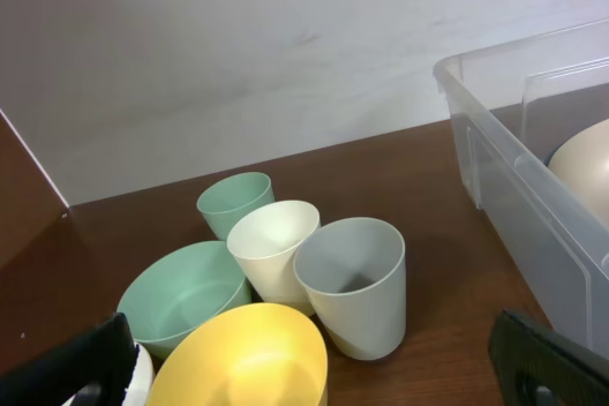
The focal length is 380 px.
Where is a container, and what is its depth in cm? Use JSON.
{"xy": [534, 88], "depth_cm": 39.8}
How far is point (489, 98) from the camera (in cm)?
40.2
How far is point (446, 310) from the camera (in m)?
0.291
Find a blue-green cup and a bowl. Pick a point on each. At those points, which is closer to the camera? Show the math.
Blue-green cup: at (241, 193), depth: about 41.0 cm
Bowl: at (249, 360), depth: about 29.1 cm
Compare the depths: 29.1 < 41.0
Closer: bowl
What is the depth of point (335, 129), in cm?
61.4
